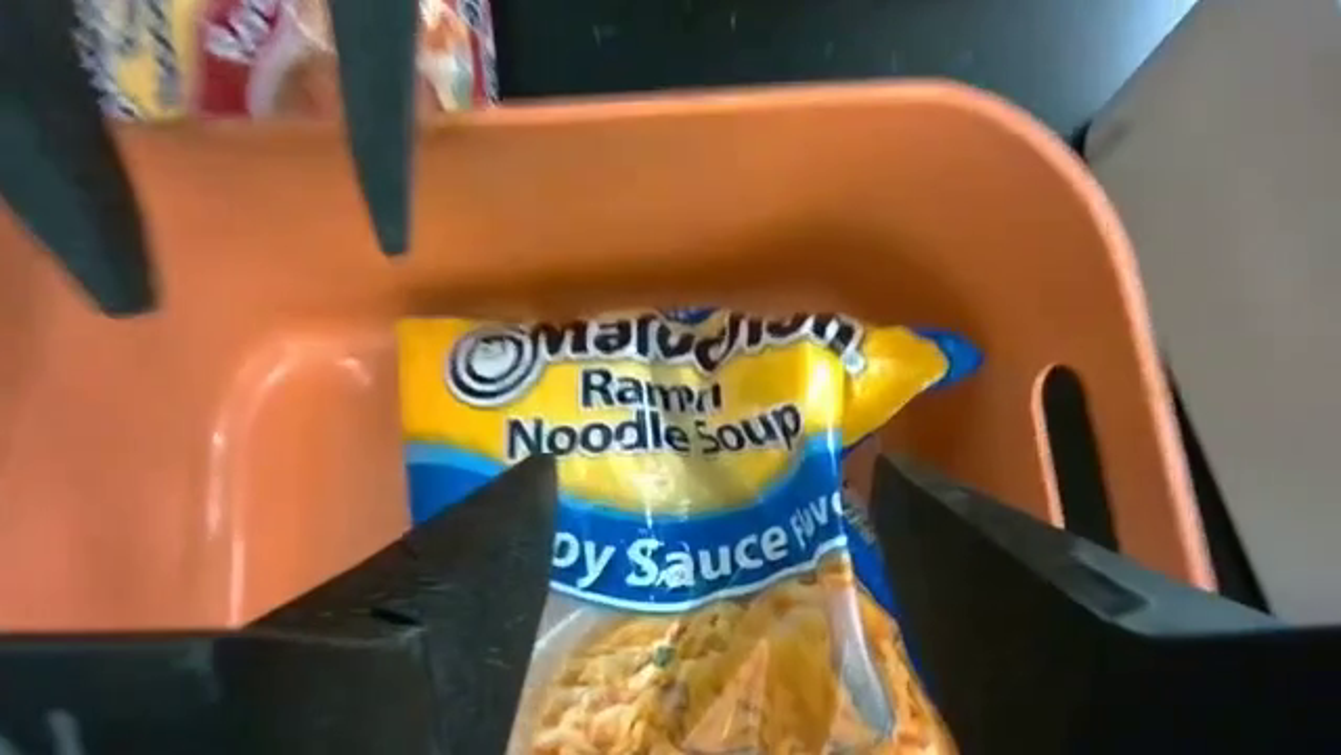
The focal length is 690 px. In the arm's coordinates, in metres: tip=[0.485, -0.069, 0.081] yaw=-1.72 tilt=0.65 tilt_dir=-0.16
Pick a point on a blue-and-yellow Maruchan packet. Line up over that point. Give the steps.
Blue-and-yellow Maruchan packet: at (719, 646)
Where the gripper would land: (718, 505)
Gap right in the picture ≈ 0.000 m
Gap up in the picture ≈ -0.025 m
Picture right, in the arm's axes = (cos(yaw), sin(yaw)) = (cos(-1.72), sin(-1.72)) = (-0.149, -0.989)
Picture up, in the arm's axes = (-sin(yaw), cos(yaw)) = (0.989, -0.149)
Move = gap right × picture right + gap up × picture up = 0.000 × (-0.149, -0.989) + (-0.025) × (0.989, -0.149) = (-0.025, 0.004) m
New position = tip + move = (0.485, -0.069) + (-0.025, 0.004) = (0.460, -0.065) m
Distance to move = √((-0.025)² + 0.004²) = 0.025 m
Lined up to begin with (within 0.02 m)? 0.025 ≥ 0.02, so no
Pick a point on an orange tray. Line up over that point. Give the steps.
Orange tray: at (887, 202)
Where the gripper would land: (718, 505)
Gap right in the picture ≈ 0.034 m
Gap up in the picture ≈ 0.060 m
Picture right, in the arm's axes = (cos(yaw), sin(yaw)) = (cos(-1.72), sin(-1.72)) = (-0.149, -0.989)
Picture up, in the arm's axes = (-sin(yaw), cos(yaw)) = (0.989, -0.149)
Move = gap right × picture right + gap up × picture up = 0.034 × (-0.149, -0.989) + 0.060 × (0.989, -0.149) = (0.054, -0.043) m
New position = tip + move = (0.485, -0.069) + (0.054, -0.043) = (0.539, -0.112) m
Distance to move = √(0.054² + (-0.043)²) = 0.069 m
Lined up to begin with (within 0.02 m)? 0.069 ≥ 0.02, so no
